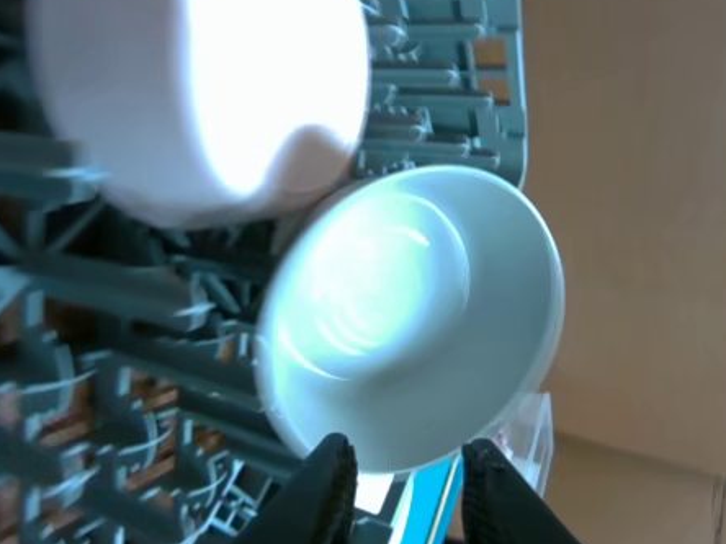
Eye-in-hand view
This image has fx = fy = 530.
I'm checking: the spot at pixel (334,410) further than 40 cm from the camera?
No

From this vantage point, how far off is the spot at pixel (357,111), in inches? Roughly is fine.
8 in

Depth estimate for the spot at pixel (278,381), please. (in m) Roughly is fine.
0.17 m

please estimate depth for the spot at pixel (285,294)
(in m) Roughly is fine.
0.16 m

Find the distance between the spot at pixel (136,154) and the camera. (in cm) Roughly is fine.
16 cm

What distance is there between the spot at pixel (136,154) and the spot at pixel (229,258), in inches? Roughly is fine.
3 in

